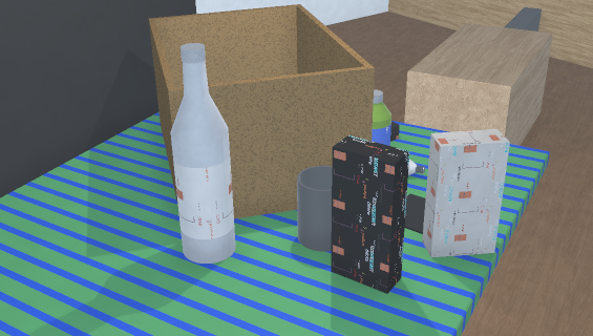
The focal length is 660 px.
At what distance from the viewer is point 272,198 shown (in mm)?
1026

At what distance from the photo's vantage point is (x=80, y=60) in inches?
47.70

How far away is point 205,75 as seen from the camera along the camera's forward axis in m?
0.83

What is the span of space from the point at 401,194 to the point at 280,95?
0.24 metres

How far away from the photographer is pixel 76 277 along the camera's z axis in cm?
89.5

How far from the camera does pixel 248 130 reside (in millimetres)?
962

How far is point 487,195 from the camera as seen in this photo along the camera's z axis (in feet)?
2.94

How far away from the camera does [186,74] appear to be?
81.9 cm

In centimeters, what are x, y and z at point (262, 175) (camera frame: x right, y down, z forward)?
(-5.1, 1.2, 100.3)

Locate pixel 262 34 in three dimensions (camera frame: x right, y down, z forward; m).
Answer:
(-0.067, -0.265, 1.308)

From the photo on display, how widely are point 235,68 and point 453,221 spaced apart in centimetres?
59.8

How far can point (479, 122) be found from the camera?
2.69 metres

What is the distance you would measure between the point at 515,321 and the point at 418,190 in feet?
3.61

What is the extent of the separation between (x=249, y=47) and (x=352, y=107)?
1.302 feet

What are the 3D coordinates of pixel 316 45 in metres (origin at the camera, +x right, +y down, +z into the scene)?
(0.036, -0.222, 1.205)

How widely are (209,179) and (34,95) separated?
1.521 ft

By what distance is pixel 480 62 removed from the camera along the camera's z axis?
9.254ft

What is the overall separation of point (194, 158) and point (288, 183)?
21.4 cm
